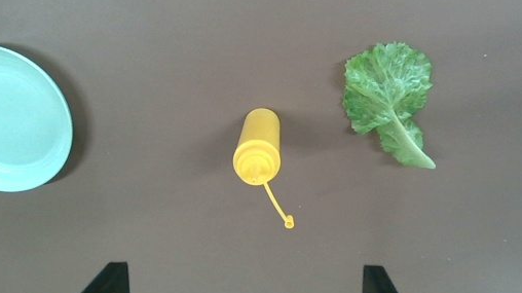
If the photo were cut along a vertical line running between the green lettuce leaf located at (388, 76) and the yellow squeeze bottle located at (256, 160), which piece would hold the green lettuce leaf located at (388, 76), the left or right one?
[1] right
[2] left
1
When pixel columns are numbered from the right, which object has the smaller column index, the green lettuce leaf located at (388, 76) or the yellow squeeze bottle located at (256, 160)?
[1] the green lettuce leaf
[2] the yellow squeeze bottle
1
